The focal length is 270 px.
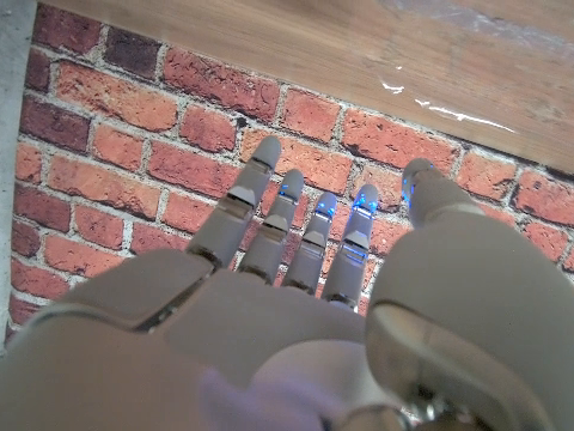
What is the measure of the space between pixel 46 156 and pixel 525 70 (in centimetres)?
65.6

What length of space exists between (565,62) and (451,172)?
10.50 inches

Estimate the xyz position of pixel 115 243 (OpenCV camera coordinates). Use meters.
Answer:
(-0.301, 0.047, 0.513)

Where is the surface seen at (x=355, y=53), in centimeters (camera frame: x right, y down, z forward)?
(6.5, -13.8, 24.4)

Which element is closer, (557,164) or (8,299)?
(557,164)

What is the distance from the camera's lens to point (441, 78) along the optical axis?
23.2 cm

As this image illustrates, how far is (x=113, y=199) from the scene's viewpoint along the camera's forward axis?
0.498m

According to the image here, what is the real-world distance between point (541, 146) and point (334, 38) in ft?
0.986

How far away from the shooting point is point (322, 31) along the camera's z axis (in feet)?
0.743

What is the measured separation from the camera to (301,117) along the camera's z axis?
0.425 metres

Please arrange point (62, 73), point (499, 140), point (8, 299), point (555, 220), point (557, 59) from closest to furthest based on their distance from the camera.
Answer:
1. point (557, 59)
2. point (499, 140)
3. point (555, 220)
4. point (62, 73)
5. point (8, 299)

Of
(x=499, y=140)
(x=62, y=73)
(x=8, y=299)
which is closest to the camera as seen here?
(x=499, y=140)

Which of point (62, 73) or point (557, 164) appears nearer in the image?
point (557, 164)

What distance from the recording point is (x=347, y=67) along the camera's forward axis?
28.5cm

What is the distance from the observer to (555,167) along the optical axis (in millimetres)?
368

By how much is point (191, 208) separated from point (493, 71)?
1.453 feet

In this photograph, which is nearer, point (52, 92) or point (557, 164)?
point (557, 164)

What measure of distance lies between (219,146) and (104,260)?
29.0 centimetres

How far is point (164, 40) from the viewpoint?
0.421 meters

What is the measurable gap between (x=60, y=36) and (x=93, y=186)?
211 millimetres

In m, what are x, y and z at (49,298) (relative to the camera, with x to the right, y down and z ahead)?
(-0.442, 0.147, 0.556)

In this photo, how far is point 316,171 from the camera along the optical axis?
1.430 ft

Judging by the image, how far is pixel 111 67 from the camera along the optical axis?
0.459 m
